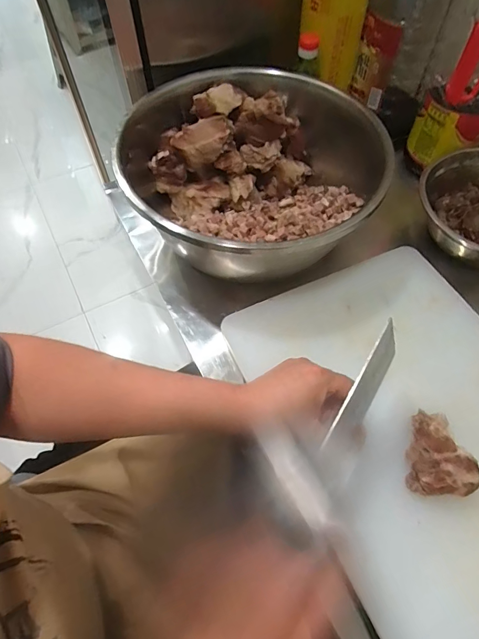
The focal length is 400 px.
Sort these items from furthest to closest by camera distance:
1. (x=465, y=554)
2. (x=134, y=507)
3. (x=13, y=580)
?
(x=134, y=507), (x=465, y=554), (x=13, y=580)

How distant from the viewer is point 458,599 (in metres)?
0.35

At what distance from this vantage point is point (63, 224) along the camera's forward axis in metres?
2.21

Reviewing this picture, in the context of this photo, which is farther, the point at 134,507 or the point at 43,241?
the point at 43,241

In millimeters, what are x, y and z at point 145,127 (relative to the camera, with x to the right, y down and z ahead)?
(-145, -295, 624)

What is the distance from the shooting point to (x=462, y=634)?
34.3 cm

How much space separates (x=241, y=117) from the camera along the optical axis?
595 mm

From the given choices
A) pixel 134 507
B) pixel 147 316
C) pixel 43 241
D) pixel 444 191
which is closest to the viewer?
pixel 134 507

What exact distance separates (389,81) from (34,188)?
6.424 ft

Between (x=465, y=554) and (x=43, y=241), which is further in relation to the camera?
(x=43, y=241)

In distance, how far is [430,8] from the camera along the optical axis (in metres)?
0.58

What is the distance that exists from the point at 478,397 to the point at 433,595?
206 mm

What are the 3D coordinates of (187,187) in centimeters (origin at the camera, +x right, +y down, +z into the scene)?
(-7.7, -19.7, 60.3)

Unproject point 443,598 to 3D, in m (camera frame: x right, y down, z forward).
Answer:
(0.183, 0.249, 0.355)

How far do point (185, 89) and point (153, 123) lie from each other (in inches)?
2.77

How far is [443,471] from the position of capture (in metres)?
0.38

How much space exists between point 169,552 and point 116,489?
9.9 cm

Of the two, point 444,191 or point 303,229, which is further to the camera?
point 444,191

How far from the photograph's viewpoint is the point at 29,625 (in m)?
0.24

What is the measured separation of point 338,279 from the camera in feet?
1.77

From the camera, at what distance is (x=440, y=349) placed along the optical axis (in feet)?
1.57

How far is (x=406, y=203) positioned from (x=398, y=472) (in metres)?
0.49

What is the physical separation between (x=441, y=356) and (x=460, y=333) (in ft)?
0.14
